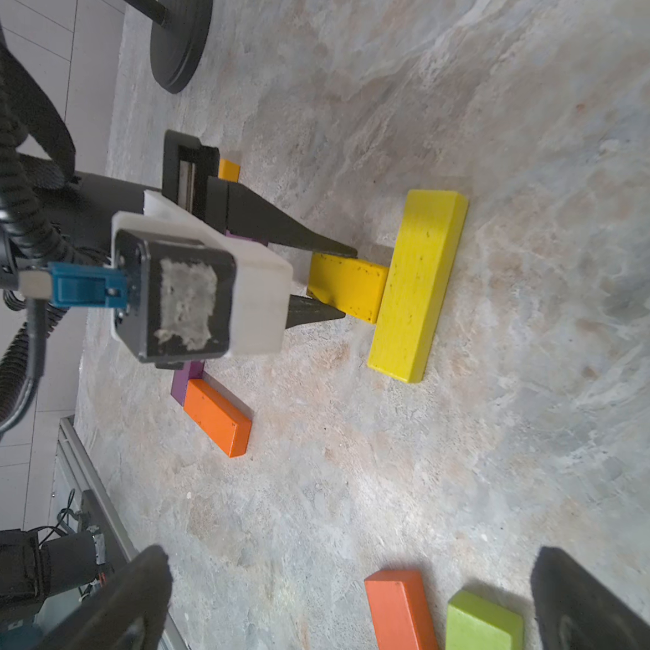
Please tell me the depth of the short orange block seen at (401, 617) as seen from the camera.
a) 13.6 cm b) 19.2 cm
b
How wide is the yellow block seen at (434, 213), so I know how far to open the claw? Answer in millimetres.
31 mm
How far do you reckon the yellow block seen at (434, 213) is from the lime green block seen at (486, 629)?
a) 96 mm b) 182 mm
b
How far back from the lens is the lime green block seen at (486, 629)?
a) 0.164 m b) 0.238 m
a
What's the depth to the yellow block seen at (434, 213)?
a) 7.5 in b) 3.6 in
a
